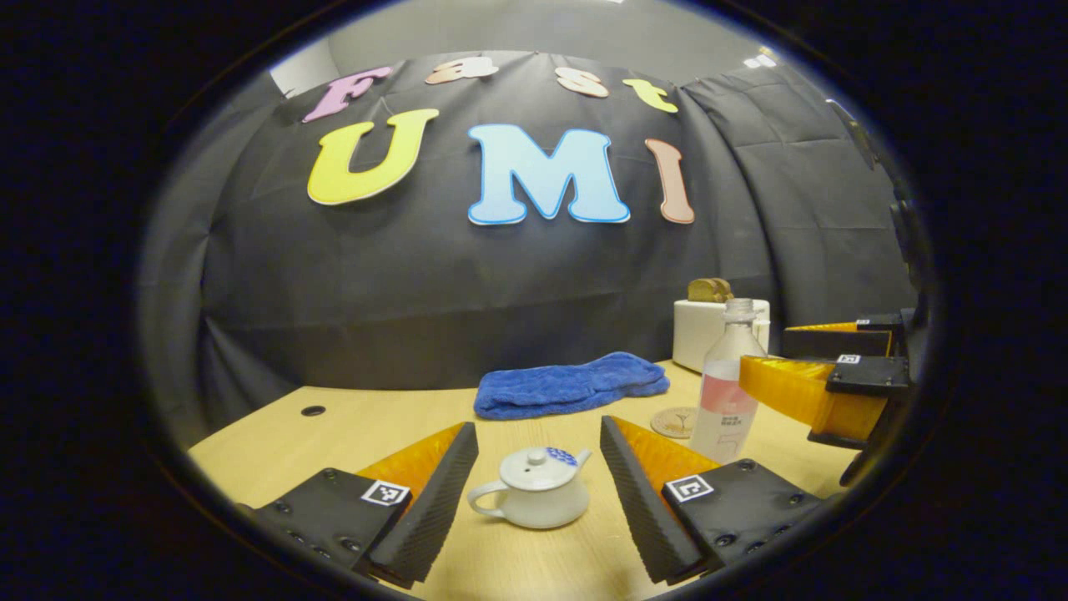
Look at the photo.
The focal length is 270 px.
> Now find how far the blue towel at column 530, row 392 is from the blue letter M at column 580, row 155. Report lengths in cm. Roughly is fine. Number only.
63
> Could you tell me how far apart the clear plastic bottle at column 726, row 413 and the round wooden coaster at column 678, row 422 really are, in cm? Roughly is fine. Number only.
18
